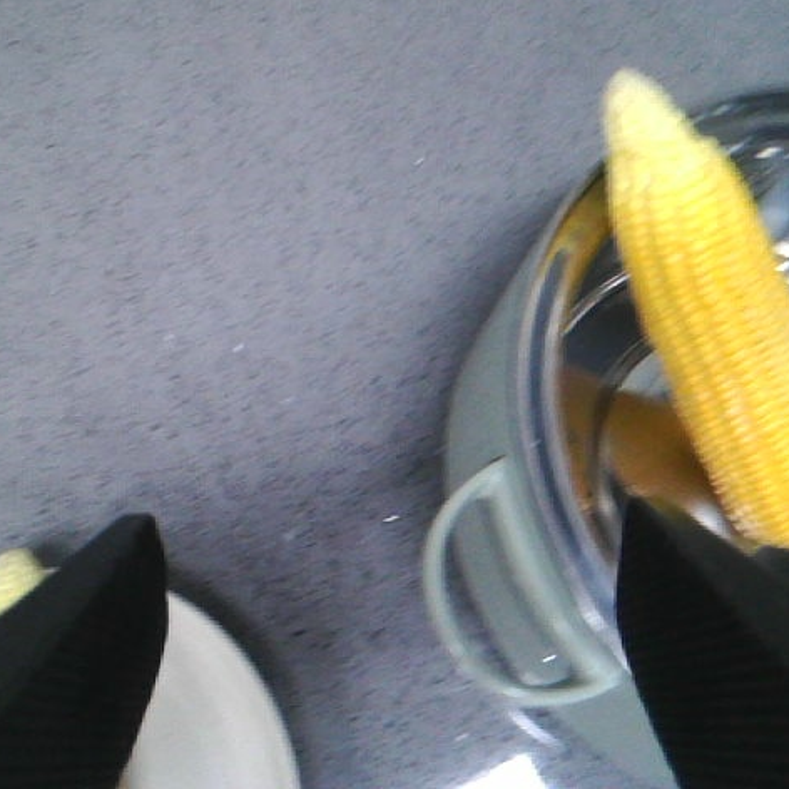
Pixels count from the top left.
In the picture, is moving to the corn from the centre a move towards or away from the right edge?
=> towards
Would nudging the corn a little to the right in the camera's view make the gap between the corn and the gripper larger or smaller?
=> larger
